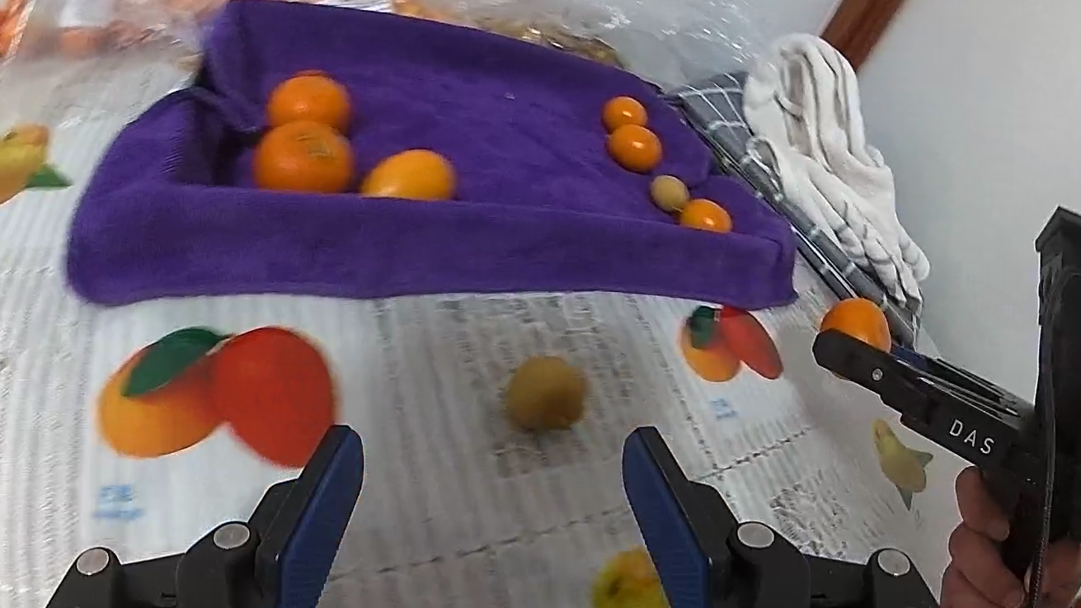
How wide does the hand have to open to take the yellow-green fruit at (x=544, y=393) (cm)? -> 2.7 centimeters.
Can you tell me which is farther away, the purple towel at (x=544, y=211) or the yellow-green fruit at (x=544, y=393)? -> The purple towel.
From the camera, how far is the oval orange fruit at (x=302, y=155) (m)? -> 0.181 meters.
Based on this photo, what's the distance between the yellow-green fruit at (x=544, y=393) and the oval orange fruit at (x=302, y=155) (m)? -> 0.127 meters.
